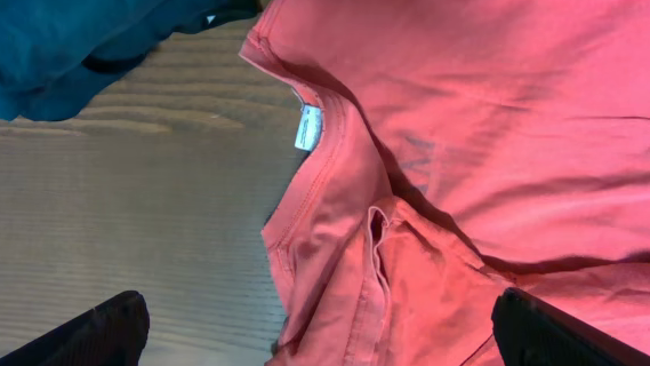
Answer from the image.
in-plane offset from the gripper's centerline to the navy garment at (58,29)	12.9 centimetres left / 5.8 centimetres up
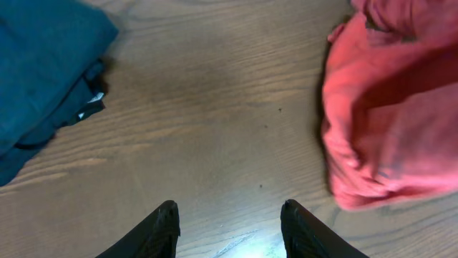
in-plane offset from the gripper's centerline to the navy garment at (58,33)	23.3 centimetres left / 5.2 centimetres up
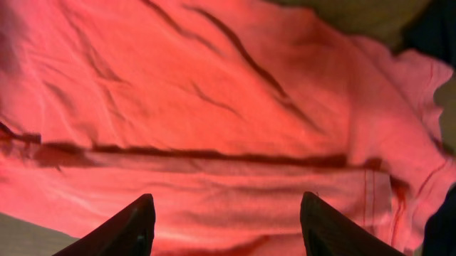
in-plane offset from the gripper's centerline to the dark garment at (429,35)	16.7 centimetres right / 6.1 centimetres up
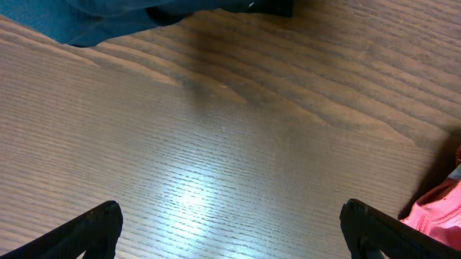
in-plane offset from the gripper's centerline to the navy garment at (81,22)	6.7 centimetres left / 7.0 centimetres up
